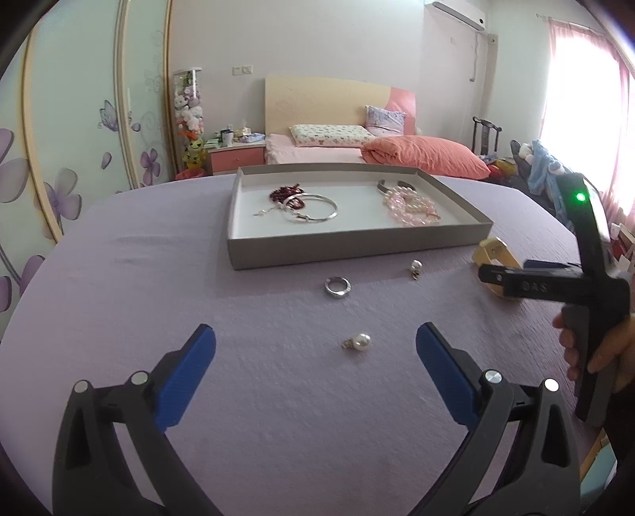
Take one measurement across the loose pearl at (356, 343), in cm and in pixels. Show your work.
Actual size ~ 1.7 cm
Edge pixels: (347, 348), (370, 338)
Size in the image = sqrt((370 - 347)**2 + (348 - 338)**2) = 25 px
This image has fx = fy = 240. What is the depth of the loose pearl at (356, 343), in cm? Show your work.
Depth = focal length * actual size / size in the image = 240 * 1.7 / 25 = 16.3 cm
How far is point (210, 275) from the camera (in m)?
0.213
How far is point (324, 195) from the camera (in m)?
0.350
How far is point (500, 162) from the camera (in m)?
1.690
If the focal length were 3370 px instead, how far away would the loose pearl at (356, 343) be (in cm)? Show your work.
Depth = focal length * actual size / size in the image = 3370 * 1.7 / 25 = 229.2 cm
